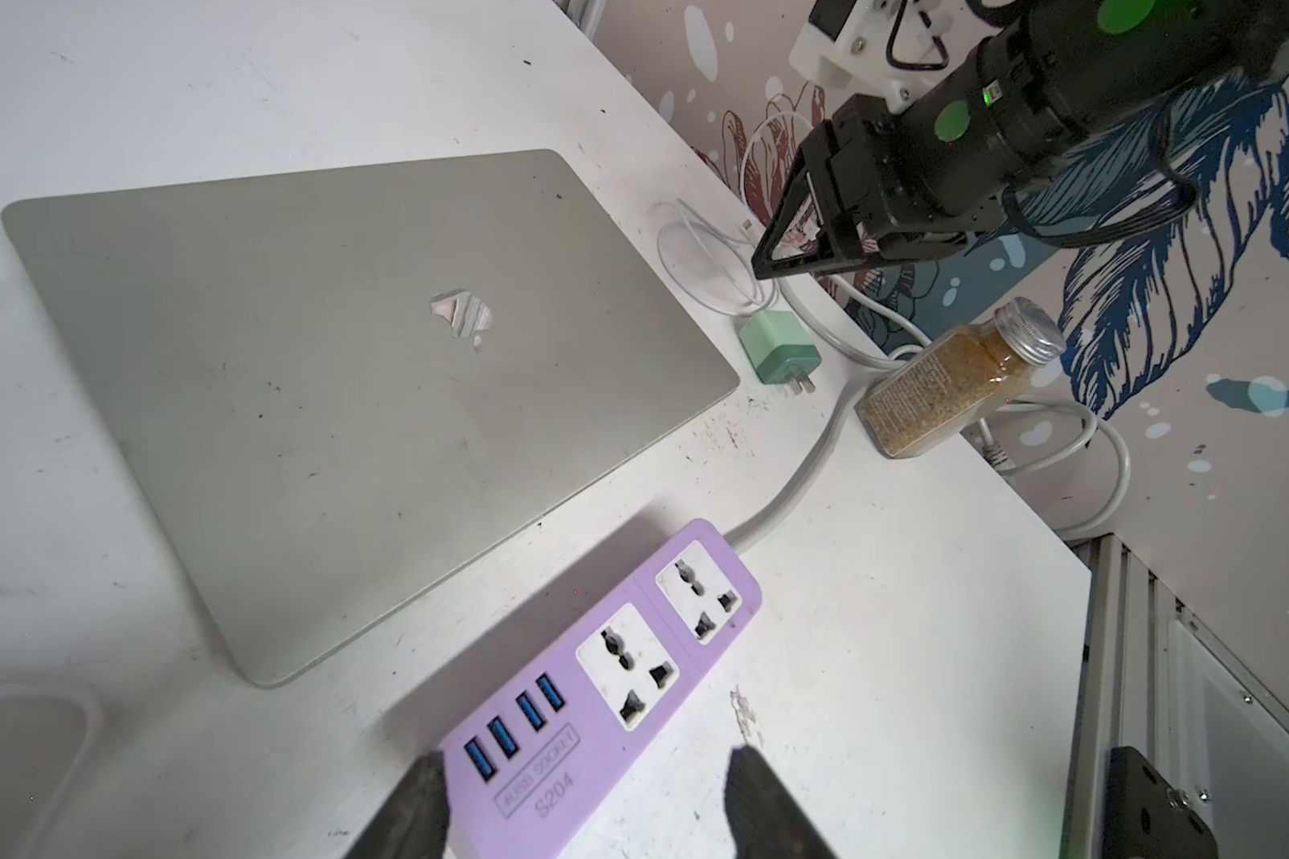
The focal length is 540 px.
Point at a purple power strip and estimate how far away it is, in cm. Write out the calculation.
Location: (539, 752)
Edge pixels: (537, 655), (644, 747)
Size in pixels = √((644 − 537)² + (747 − 655)²) = 141 px
Actual size ≈ 4.9 cm
Distance = focal length × actual size ÷ size in pixels = 540 × 4.9 ÷ 141 = 18.8 cm
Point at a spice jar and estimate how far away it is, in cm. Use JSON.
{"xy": [979, 364], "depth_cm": 33.9}
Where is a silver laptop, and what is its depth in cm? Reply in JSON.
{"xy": [373, 353], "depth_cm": 24.7}
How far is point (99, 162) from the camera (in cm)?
24.9
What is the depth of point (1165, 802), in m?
0.327
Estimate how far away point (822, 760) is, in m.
0.259
